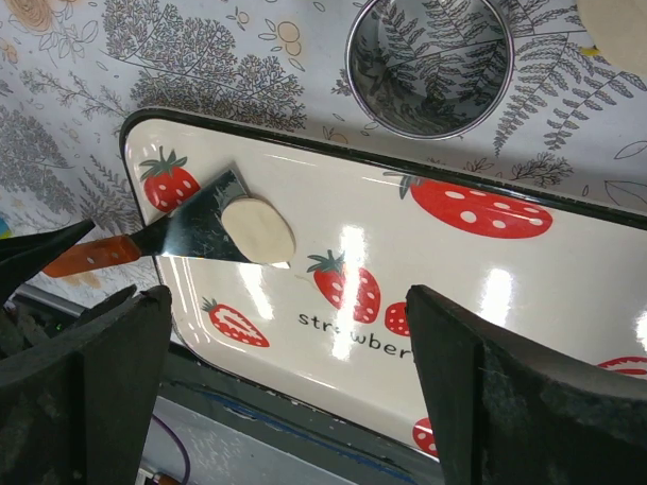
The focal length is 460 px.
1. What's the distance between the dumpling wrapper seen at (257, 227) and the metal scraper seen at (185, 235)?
Best guess: 2.4 in.
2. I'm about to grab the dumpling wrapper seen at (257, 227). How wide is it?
2.1 in or so.
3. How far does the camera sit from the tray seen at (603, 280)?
Roughly 8.8 in.
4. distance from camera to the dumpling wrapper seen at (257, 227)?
Around 12.2 in.
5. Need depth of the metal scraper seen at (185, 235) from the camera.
The metal scraper seen at (185, 235) sits about 13.3 in away.
